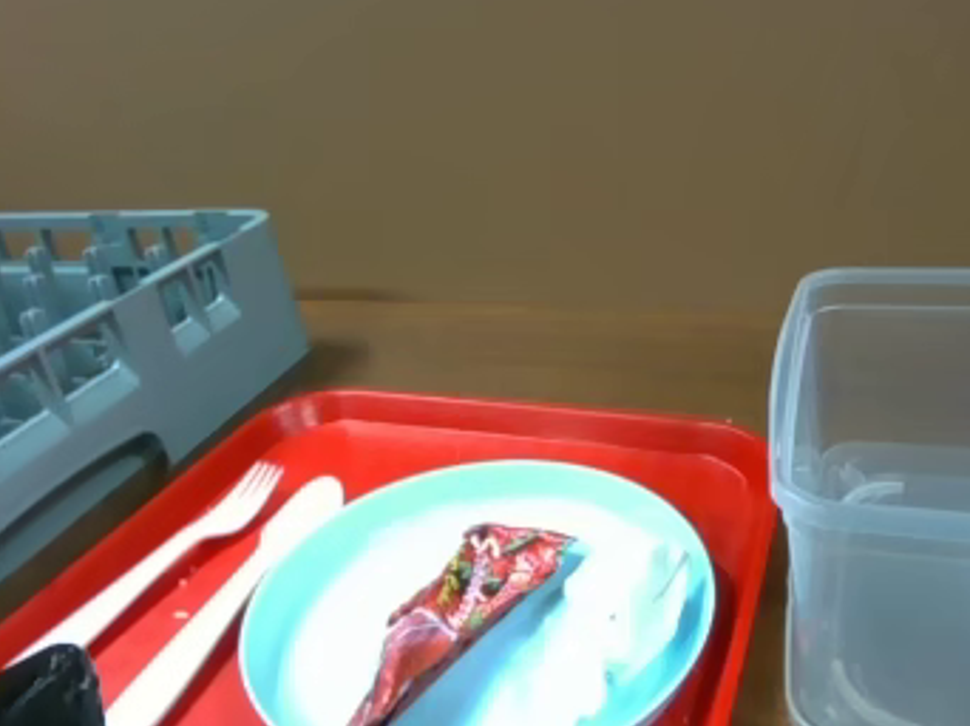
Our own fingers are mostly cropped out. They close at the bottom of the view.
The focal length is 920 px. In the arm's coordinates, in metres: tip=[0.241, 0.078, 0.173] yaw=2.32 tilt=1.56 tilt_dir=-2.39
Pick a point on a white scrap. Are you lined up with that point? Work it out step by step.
White scrap: pixel (633, 591)
Spot straight below the gripper: below the image
Offset right in the image ~ 0.018 m
Offset up in the image ~ 0.226 m
Image right, in the arm's axes = (cos(yaw), sin(yaw)) = (cos(2.32), sin(2.32)) = (-0.681, 0.732)
Image up, in the arm's axes = (-sin(yaw), cos(yaw)) = (-0.732, -0.681)
Move = offset right * image right + offset up * image up = 0.018 * (-0.681, 0.732) + 0.226 * (-0.732, -0.681) = (-0.178, -0.141) m
Target = tip + move = (0.241, 0.078) + (-0.178, -0.141) = (0.063, -0.063) m
Length of the move = sqrt((-0.178)**2 + (-0.141)**2) = 0.227 m
Lined up (within 0.02 m)? 0.227 >= 0.02, so no
